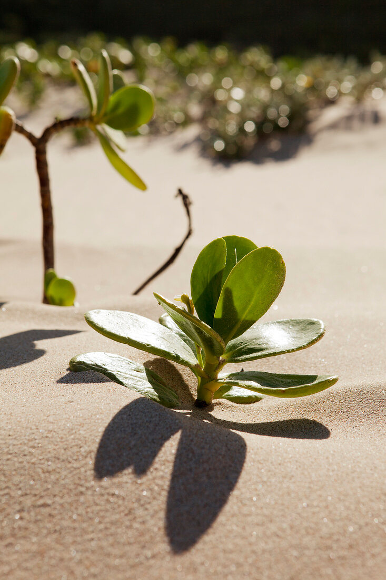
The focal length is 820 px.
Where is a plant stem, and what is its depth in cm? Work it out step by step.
Location: (46, 181)
Edges: (46, 302), (49, 125)
Size in pixels = sqrt((49 - 46)**2 + (302 - 125)**2) = 177 px
True size ~ 17.1 cm
Depth = focal length * true size / size in pixels = 820 * 17.1 / 177 = 79.2 cm
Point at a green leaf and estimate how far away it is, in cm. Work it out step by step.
Location: (278, 383)
Edges: (218, 381), (334, 383)
Size in pixels = sqrt((334 - 218)**2 + (383 - 381)**2) = 116 px
True size ~ 7.5 cm
Depth = focal length * true size / size in pixels = 820 * 7.5 / 116 = 53.0 cm
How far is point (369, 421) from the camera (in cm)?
54.8
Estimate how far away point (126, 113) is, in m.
0.745
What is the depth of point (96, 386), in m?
0.535
